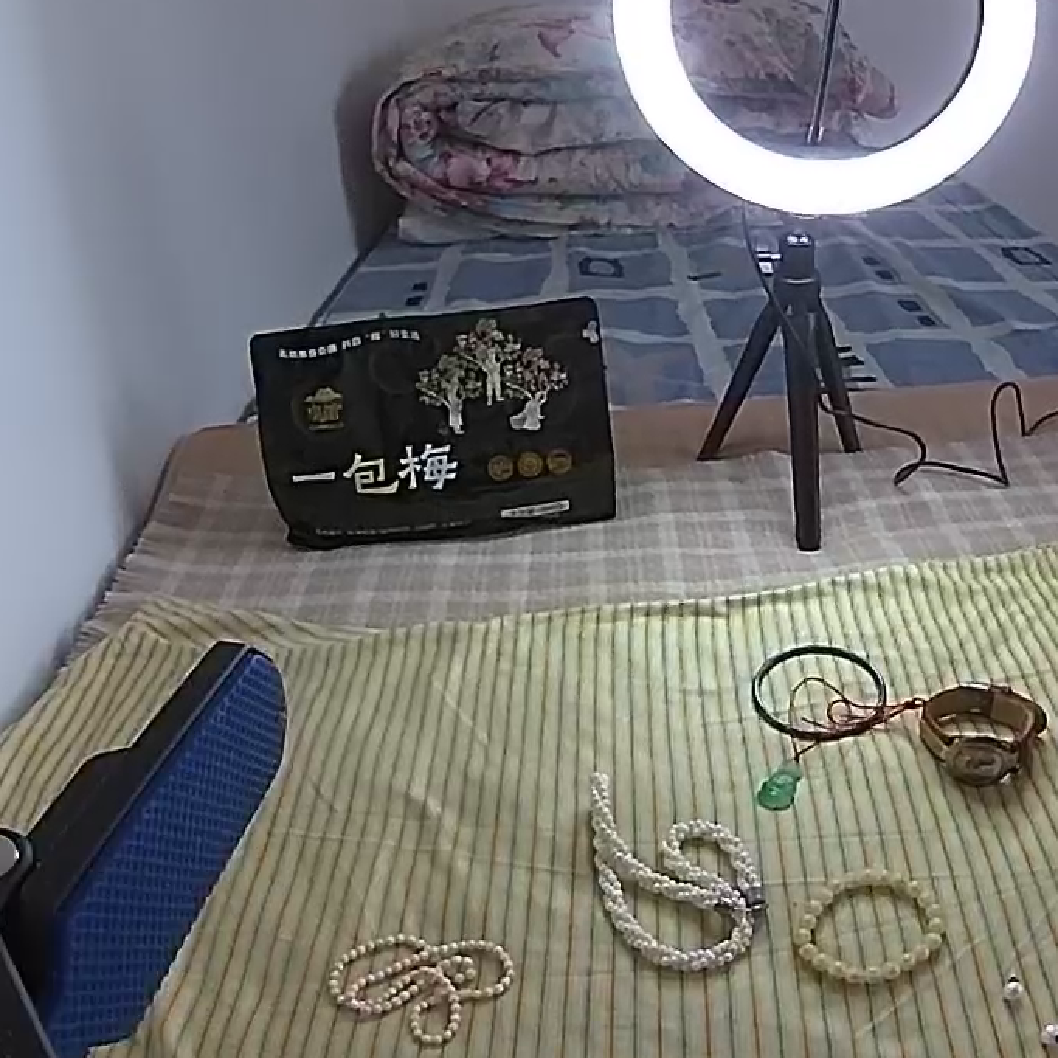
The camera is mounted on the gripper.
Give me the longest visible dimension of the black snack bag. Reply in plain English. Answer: Around 23.5 cm long.
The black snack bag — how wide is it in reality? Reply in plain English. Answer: 14.8 cm
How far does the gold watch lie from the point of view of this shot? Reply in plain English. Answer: Its depth is about 44.9 cm.
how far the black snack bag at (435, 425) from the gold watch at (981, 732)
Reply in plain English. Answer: My estimate is 38.4 cm.
